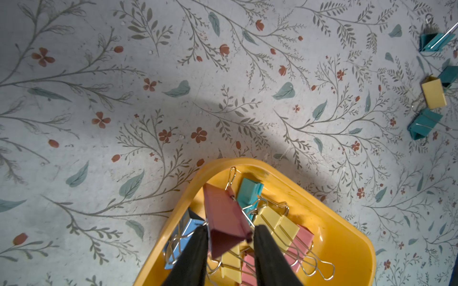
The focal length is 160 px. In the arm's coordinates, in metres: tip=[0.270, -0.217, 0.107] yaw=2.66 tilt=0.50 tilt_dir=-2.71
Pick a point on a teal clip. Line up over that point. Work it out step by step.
Teal clip: pixel (250, 190)
Where the gripper would land: (229, 233)
Offset right in the picture ≈ 0.051 m
Offset up in the picture ≈ -0.006 m (as if seen from straight overhead; perspective puts the point's pixel above the landing spot)
Picture right, in the arm's axes = (cos(yaw), sin(yaw)) = (cos(2.66), sin(2.66)) = (-0.886, 0.463)
Picture up, in the arm's axes = (-sin(yaw), cos(yaw)) = (-0.463, -0.886)
Move = offset right × picture right + offset up × picture up = 0.051 × (-0.886, 0.463) + (-0.006) × (-0.463, -0.886) = (-0.042, 0.029) m
Target = tip + move = (0.270, -0.217) + (-0.042, 0.029) = (0.228, -0.188) m
Length of the move = √((-0.042)² + 0.029²) = 0.051 m
Lined up before moving (within 0.02 m)? 0.051 ≥ 0.02, so no
